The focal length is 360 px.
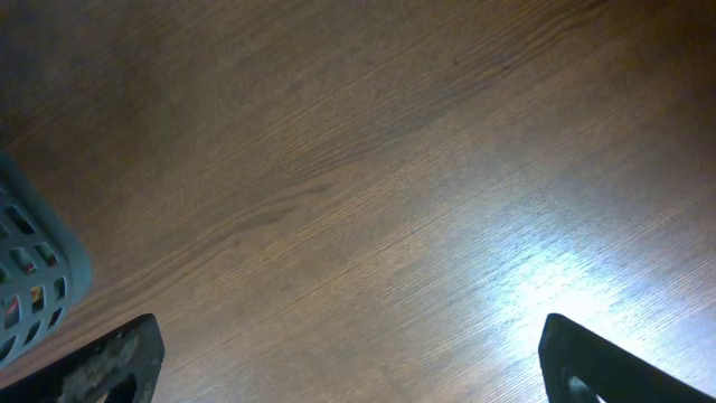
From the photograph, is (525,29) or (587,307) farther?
(587,307)

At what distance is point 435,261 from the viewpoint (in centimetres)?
33.5

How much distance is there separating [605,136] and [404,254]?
212 millimetres

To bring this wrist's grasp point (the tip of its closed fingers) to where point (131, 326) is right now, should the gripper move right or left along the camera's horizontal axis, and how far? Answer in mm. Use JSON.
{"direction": "left", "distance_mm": 51}

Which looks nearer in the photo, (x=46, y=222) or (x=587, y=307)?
(x=46, y=222)

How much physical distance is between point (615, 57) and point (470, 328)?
27.8 centimetres

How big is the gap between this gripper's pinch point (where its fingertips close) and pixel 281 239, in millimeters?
245

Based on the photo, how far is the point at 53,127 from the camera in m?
0.316

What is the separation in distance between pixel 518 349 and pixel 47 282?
40.1 cm

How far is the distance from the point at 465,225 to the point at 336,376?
0.617ft

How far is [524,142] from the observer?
32.6 centimetres

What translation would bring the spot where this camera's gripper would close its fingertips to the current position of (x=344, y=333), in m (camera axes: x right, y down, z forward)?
(-0.010, 0.090, 0.245)

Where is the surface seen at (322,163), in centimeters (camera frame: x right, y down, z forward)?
(-2.9, -3.2, 32.5)

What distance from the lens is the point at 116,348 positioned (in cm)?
7.5

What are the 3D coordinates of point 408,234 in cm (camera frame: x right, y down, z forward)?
(4.9, 3.1, 33.2)

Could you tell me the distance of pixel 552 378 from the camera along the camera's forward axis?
0.292ft

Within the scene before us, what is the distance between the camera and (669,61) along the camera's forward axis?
32.1cm

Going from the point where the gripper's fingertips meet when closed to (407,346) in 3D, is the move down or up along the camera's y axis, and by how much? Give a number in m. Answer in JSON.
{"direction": "down", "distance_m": 0.103}

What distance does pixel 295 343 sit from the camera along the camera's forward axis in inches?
13.39

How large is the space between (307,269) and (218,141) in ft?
0.456

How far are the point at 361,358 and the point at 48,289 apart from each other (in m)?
0.260

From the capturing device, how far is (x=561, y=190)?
13.03 inches

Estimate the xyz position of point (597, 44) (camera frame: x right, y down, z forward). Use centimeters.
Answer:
(21.6, -13.8, 31.9)

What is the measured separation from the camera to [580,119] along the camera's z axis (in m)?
0.325
